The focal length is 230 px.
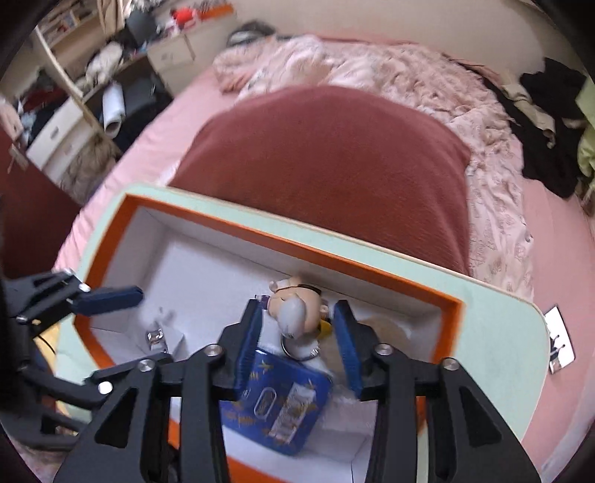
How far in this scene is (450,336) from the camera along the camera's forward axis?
92mm

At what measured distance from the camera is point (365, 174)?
6.23 inches

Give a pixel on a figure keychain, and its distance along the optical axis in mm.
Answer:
(294,308), 119 mm

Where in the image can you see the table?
(501, 334)

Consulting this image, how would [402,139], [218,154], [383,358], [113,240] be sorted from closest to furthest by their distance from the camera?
[383,358]
[113,240]
[402,139]
[218,154]

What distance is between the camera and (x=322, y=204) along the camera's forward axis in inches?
6.32

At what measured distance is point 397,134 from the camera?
0.163 meters

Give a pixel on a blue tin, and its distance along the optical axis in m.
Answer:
(282, 401), 0.117 m

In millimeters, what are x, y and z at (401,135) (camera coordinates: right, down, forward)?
(90, -97, 163)

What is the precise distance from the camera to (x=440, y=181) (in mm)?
152

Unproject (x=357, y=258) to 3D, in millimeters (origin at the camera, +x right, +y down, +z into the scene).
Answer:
(32, 4, 114)

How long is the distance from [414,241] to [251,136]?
165 millimetres

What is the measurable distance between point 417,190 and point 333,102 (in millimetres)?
114

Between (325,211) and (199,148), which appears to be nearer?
(325,211)

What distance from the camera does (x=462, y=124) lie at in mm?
372

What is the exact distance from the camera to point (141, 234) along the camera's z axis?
0.548ft

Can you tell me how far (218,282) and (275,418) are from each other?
0.355 feet

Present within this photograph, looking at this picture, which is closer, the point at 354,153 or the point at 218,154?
the point at 354,153

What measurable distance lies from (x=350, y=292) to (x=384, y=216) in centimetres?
5.8

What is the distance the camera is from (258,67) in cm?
60.3
